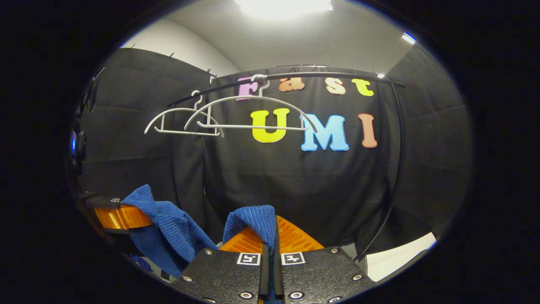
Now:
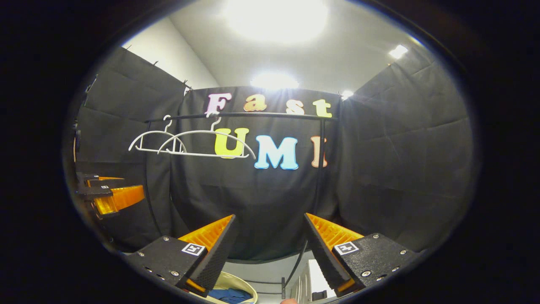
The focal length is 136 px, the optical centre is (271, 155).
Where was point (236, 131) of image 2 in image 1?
[275, 112]
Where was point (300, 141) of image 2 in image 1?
[347, 119]
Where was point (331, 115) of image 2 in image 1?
[373, 92]
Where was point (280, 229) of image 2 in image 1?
[328, 220]
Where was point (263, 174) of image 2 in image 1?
[311, 158]
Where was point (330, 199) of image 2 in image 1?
[378, 185]
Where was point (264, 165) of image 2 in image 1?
[312, 147]
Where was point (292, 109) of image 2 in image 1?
[332, 86]
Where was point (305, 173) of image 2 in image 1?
[356, 154]
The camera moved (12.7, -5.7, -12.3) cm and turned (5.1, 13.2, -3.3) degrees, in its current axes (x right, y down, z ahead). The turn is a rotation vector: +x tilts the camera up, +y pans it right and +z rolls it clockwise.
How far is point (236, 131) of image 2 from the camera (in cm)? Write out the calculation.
In image 1: (275, 112)
Lens distortion: too large to triangulate
Estimated depth ≈ 122.0 cm
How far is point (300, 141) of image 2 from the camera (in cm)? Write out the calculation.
In image 1: (347, 119)
Lens distortion: too large to triangulate
Estimated depth ≈ 115.9 cm
